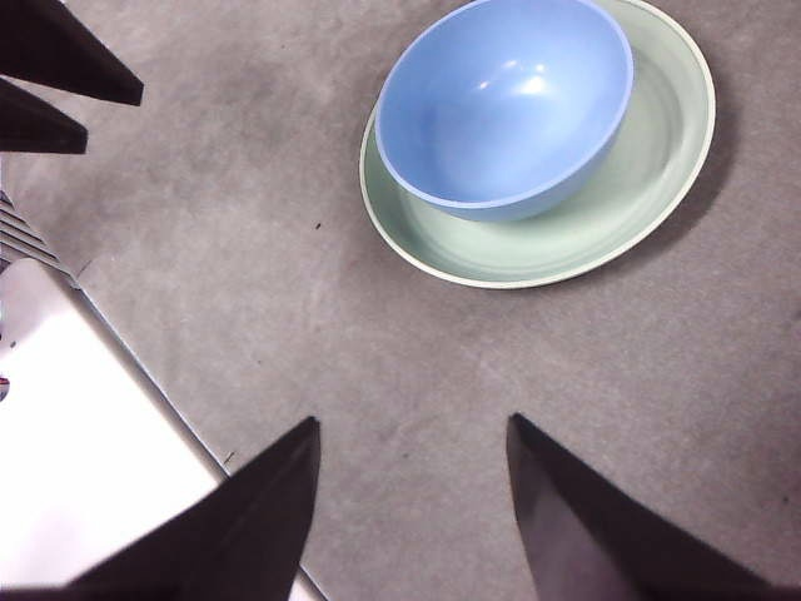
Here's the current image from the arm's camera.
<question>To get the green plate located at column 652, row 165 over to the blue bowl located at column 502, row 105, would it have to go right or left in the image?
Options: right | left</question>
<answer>left</answer>
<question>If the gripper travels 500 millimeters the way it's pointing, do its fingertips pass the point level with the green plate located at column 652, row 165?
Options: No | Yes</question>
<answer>Yes</answer>
